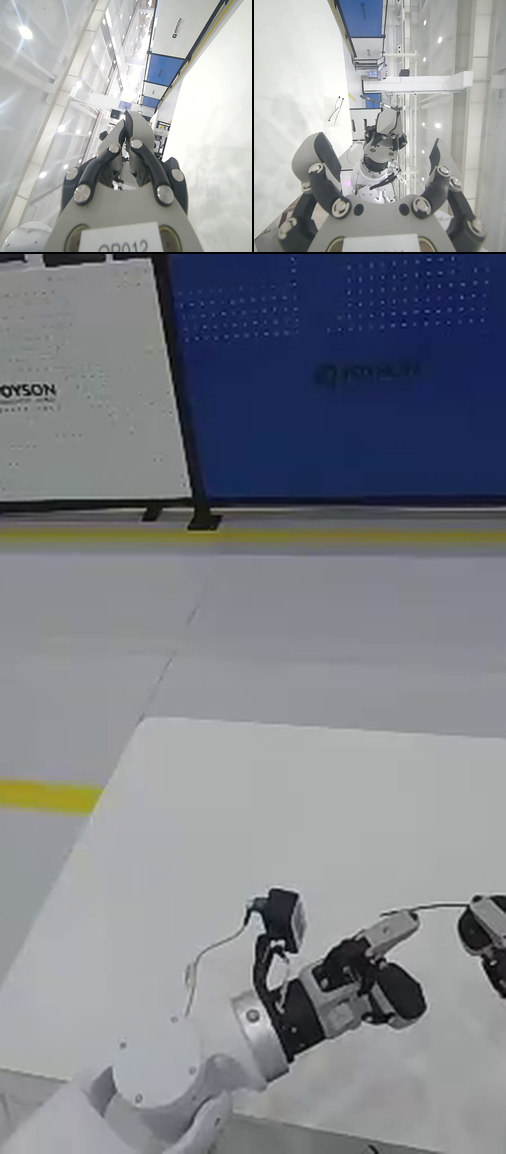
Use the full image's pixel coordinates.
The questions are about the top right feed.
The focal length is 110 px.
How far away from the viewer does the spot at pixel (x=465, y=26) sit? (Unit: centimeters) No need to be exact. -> approx. 288 centimeters
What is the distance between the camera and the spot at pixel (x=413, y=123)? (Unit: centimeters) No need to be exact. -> approx. 445 centimeters
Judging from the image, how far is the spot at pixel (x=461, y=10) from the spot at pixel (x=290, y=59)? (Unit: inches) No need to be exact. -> approx. 178 inches
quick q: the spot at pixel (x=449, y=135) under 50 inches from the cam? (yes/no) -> no
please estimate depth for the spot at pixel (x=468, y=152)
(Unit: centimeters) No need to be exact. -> approx. 276 centimeters
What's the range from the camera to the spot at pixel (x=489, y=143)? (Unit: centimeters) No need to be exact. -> approx. 261 centimeters
